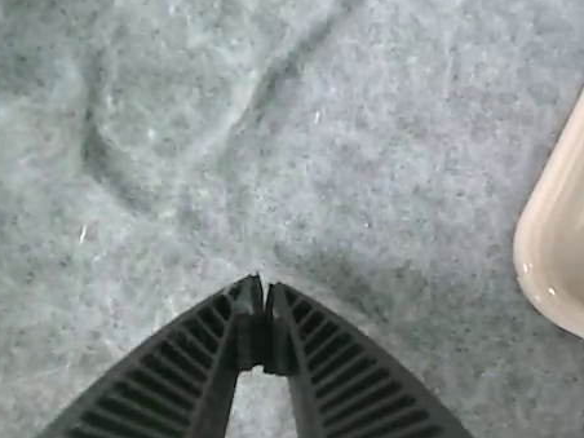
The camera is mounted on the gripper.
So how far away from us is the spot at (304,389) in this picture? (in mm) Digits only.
97
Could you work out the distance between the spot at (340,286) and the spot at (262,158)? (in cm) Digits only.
3.6
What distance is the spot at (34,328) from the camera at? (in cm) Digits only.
14.2
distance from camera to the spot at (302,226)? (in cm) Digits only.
14.2
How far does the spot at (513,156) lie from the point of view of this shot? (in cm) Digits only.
14.1
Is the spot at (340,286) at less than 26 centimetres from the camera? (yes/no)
Yes.
